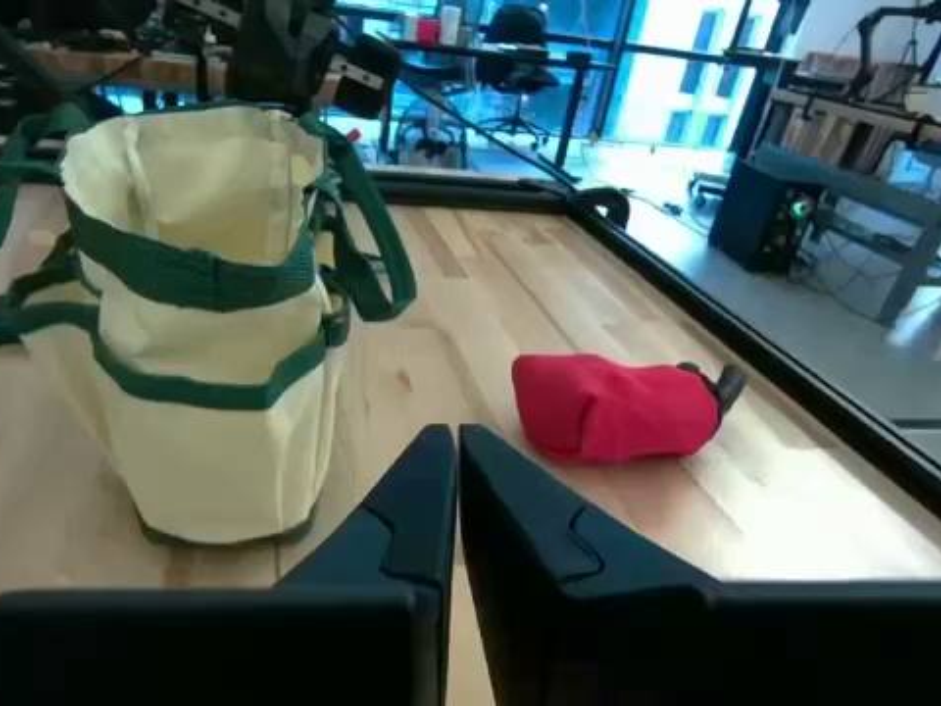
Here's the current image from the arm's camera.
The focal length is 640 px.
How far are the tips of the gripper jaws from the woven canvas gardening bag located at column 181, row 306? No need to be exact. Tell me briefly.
Around 0.12 meters, I'd say.
